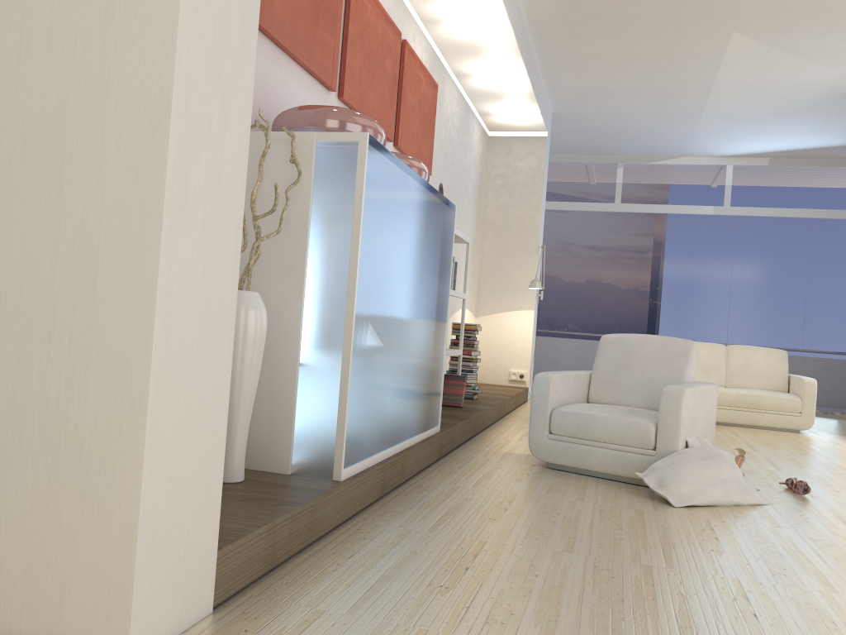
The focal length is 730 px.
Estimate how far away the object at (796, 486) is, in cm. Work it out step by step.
Edges: (780, 481), (809, 492)
Actual span ≈ 18.5 cm
Span in pixels = sqrt((809 - 780)^2 + (492 - 481)^2) = 31 px
Distance = focal length * actual span / span in pixels = 730 * 18.5 / 31 = 435.6 cm
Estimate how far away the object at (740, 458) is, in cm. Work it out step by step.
Edges: (738, 447), (740, 467)
Actual span ≈ 12.8 cm
Span in pixels = sqrt((740 - 738)^2 + (467 - 447)^2) = 20 px
Distance = focal length * actual span / span in pixels = 730 * 12.8 / 20 = 467.2 cm
